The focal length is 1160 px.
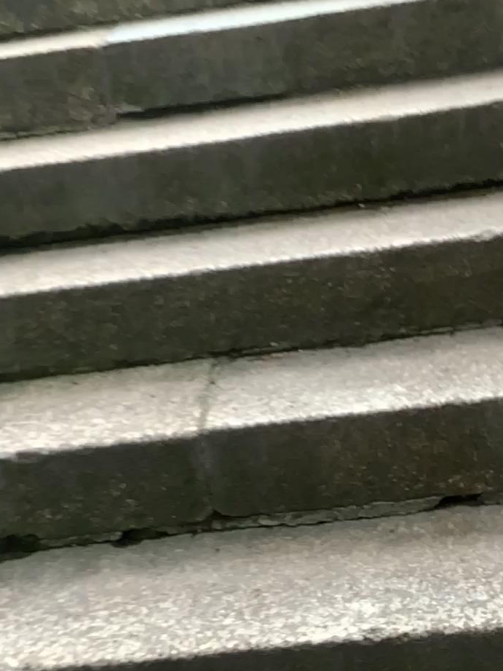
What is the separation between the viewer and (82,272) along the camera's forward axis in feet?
7.29

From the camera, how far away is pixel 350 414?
1.83 metres

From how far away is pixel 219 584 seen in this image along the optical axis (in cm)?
175

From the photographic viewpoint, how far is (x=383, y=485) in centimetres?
183

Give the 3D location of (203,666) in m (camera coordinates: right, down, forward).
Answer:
(-0.07, 0.45, 1.57)

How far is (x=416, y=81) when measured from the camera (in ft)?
8.31

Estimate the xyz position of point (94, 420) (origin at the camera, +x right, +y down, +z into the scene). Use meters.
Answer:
(-0.27, 0.15, 1.99)

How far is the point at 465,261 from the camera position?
2.05 m

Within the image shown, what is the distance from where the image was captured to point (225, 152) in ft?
7.72

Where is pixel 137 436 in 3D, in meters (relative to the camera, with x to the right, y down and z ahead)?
(-0.18, 0.16, 1.88)

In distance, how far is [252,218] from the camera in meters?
2.33

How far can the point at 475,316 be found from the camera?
2.07 metres
